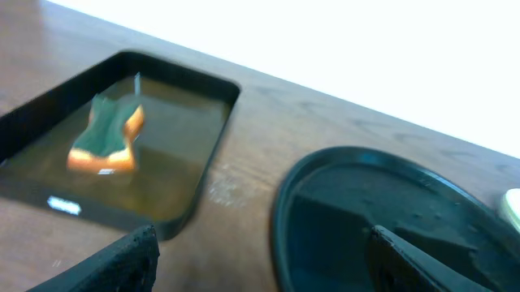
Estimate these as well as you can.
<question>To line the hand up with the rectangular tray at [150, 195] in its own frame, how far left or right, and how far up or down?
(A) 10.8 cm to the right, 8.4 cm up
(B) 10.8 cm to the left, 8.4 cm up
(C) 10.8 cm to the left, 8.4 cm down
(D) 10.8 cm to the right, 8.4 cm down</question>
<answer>C</answer>
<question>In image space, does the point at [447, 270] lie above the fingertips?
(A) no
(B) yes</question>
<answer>A</answer>
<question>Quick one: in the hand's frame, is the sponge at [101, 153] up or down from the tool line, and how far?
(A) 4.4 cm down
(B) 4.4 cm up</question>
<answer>A</answer>
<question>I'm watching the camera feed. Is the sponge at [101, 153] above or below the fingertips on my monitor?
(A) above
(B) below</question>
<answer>A</answer>
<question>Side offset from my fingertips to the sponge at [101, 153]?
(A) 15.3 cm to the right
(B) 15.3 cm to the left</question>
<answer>B</answer>
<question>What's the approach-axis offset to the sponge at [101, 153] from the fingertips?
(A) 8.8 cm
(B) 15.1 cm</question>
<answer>B</answer>
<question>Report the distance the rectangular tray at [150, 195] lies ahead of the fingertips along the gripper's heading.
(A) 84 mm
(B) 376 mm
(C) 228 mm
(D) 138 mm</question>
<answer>D</answer>
